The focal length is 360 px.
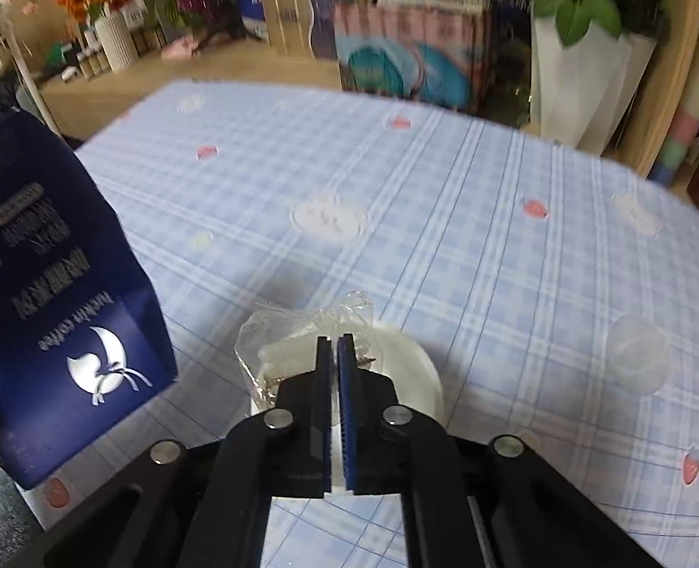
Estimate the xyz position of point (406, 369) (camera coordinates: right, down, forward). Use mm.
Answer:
(28, 41, 168)

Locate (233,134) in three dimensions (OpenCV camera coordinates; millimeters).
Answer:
(-141, -182, 392)

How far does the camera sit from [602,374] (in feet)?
0.658

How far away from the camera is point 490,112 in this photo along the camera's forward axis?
1.427ft

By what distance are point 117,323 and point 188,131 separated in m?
0.367

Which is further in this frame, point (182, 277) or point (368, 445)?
point (182, 277)

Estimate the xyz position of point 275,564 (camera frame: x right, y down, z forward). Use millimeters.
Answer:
(-38, 157, 150)

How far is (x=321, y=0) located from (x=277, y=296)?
1.843 ft

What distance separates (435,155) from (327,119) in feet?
0.468

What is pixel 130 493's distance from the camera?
53 millimetres

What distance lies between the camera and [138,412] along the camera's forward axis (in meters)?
0.202

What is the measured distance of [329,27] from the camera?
52.8 centimetres

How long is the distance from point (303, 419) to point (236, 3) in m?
0.974

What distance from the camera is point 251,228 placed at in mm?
294

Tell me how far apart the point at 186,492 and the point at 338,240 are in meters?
0.235

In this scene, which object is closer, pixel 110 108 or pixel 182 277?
pixel 182 277

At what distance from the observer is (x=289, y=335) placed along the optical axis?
0.170 metres

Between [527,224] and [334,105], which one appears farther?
[334,105]

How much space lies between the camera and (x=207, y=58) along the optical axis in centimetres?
68.4

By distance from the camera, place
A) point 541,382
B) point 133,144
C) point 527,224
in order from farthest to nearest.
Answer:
point 133,144, point 527,224, point 541,382

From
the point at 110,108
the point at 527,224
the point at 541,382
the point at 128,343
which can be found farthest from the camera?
the point at 110,108

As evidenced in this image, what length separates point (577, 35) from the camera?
0.209m

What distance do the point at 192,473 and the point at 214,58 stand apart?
34.99 inches
